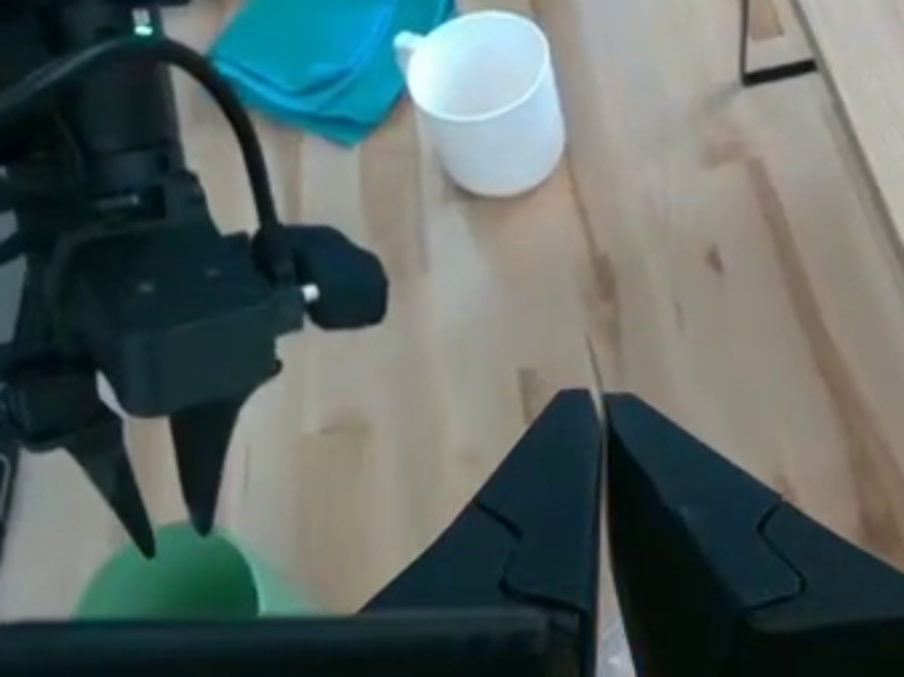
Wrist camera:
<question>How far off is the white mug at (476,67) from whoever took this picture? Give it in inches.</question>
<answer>21.2 inches</answer>
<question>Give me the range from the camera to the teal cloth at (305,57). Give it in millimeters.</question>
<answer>647 millimeters</answer>
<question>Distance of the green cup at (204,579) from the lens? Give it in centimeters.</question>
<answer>37.8 centimeters</answer>
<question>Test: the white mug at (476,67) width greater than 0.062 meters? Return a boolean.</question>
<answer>True</answer>
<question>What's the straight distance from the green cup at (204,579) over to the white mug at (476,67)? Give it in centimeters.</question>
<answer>32.7 centimeters</answer>
